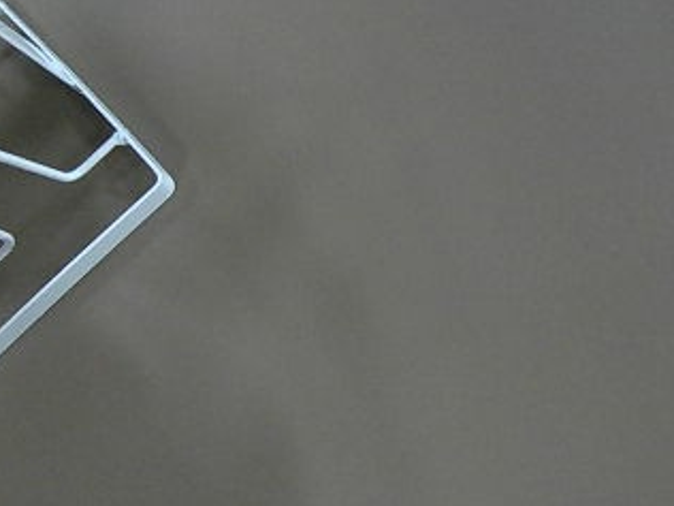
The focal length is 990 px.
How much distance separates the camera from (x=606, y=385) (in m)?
0.36

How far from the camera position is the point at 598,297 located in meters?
0.37

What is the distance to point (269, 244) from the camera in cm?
39.9

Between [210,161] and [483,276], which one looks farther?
[210,161]

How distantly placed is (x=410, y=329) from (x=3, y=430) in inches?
6.54

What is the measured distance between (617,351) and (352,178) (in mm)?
123

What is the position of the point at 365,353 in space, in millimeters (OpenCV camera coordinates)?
(11, 39, 385)

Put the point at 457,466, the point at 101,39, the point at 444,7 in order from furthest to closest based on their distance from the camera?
1. the point at 101,39
2. the point at 444,7
3. the point at 457,466

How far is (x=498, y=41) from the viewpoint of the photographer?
39.0 cm

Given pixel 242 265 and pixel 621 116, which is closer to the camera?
pixel 621 116

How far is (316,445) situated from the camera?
0.38m

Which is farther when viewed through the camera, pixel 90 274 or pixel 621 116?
pixel 90 274

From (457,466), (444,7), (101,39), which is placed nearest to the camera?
(457,466)

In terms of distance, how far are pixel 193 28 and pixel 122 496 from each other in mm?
189

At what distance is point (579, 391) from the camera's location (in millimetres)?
364

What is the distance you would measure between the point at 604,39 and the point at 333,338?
0.520 ft

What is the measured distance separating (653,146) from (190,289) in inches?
7.48

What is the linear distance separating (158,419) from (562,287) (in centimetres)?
16.4

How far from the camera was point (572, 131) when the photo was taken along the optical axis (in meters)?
0.38

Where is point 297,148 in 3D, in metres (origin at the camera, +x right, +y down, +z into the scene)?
(-0.016, -0.042, 0.402)

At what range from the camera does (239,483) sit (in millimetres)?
389

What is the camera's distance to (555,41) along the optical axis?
0.39 m

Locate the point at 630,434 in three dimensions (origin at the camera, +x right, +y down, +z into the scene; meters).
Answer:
(0.108, 0.067, 0.358)
